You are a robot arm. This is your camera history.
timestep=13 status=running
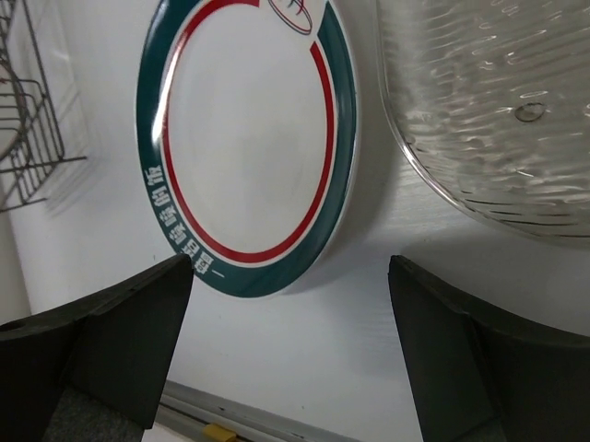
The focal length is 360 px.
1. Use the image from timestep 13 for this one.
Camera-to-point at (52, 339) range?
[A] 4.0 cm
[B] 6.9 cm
[B]
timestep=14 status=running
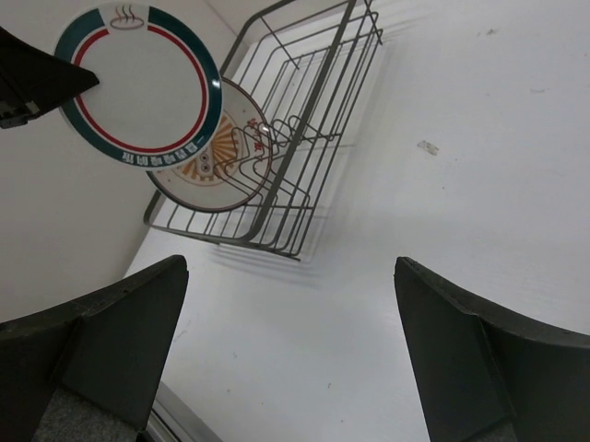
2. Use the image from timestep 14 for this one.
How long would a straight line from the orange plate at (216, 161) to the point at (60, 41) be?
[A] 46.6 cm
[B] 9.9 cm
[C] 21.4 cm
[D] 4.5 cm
[C]
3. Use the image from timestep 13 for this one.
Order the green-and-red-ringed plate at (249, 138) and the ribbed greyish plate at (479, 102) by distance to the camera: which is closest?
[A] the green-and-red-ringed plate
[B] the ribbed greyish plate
[B]
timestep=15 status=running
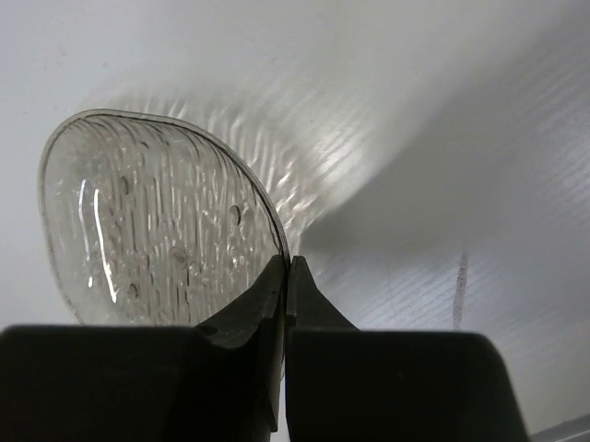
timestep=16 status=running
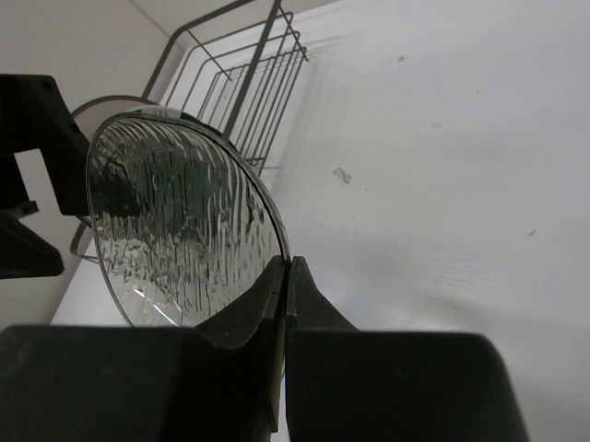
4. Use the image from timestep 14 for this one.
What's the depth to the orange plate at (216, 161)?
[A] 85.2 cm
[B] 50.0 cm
[B]
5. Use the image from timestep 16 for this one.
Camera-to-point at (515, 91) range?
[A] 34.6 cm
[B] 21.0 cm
[A]
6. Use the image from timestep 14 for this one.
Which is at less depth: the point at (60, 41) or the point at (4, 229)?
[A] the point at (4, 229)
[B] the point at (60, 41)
[B]
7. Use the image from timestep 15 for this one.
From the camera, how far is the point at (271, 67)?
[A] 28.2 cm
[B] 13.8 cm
[B]
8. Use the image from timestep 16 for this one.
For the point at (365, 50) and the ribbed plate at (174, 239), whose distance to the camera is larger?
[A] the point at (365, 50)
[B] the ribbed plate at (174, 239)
[A]
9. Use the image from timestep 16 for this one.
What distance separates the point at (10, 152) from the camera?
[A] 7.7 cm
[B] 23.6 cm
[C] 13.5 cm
[B]
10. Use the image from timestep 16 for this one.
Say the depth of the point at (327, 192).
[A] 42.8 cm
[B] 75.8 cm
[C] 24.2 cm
[A]
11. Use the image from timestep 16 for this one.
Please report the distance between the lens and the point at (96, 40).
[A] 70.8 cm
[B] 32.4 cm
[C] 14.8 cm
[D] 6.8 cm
[A]
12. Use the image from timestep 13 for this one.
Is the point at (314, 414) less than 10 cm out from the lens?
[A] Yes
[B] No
[B]
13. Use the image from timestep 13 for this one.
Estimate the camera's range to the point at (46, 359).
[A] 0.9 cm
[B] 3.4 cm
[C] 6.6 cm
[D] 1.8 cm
[C]
